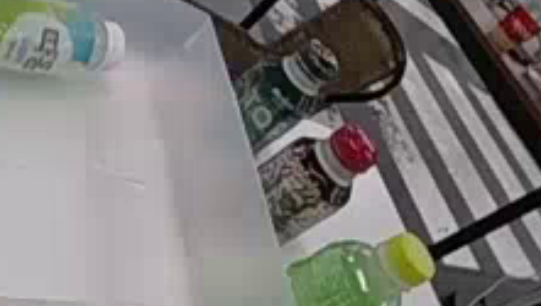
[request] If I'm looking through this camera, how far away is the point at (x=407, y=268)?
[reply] Somewhere near 0.317 m.
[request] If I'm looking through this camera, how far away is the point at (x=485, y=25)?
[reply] Somewhere near 1.235 m.
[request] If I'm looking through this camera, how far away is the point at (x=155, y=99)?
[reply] Somewhere near 0.463 m.
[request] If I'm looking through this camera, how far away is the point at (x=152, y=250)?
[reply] Somewhere near 0.374 m.
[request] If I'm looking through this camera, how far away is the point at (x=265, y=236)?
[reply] Somewhere near 0.340 m.
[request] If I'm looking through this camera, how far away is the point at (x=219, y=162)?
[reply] Somewhere near 0.391 m.
